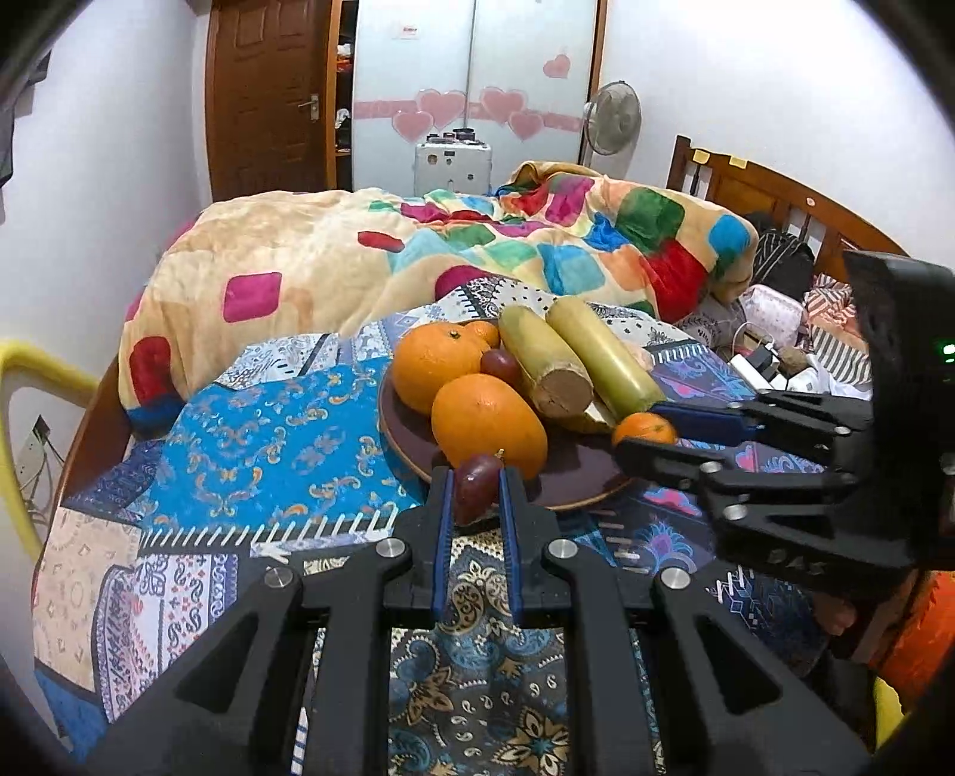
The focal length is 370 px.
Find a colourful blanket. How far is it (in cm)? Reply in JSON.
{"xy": [370, 263], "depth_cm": 50.0}
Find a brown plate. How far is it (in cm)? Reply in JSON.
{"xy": [588, 478], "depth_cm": 19.9}
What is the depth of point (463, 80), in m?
1.449
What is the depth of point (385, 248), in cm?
54.4
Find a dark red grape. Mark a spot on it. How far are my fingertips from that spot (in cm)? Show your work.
Where the fingertips would meet: pixel (478, 480), depth ≈ 13.1 cm
Dark red grape: pixel (476, 494), depth ≈ 11.7 cm
Ahead = object depth - fingertip depth = 11.7 - 13.1 = -1.4 cm
Right of the fingertips ≈ 0.0 cm
Down from the fingertips ≈ 0.1 cm
Total distance = sqrt(ahead^2 + right^2 + down^2) = sqrt((-1.4)^2 + 0.0^2 + 0.1^2) = 1.4 cm
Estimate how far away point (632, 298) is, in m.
0.566
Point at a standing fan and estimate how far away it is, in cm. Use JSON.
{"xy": [612, 118], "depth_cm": 133.1}
